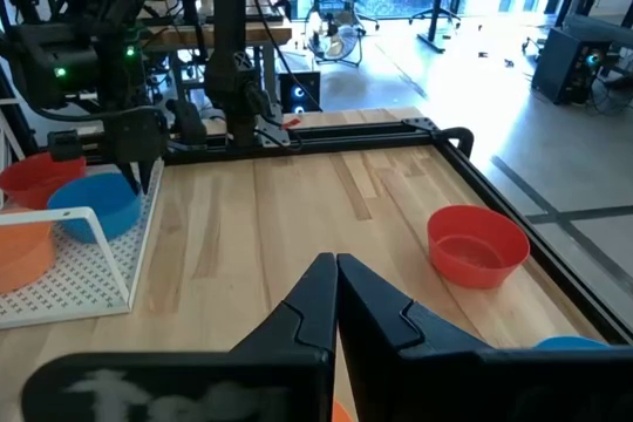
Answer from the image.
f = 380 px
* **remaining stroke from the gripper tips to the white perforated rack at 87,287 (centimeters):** 29
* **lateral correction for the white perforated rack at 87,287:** left
